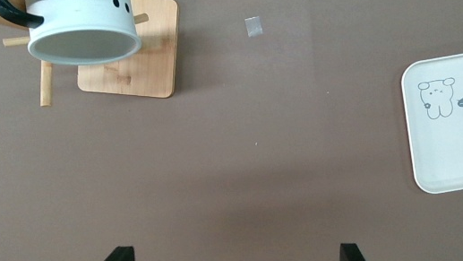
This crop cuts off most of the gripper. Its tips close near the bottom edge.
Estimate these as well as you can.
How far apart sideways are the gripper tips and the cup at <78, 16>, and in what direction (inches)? Roughly 5.6 in left.
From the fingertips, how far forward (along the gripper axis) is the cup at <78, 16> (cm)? Still 13.3 cm.
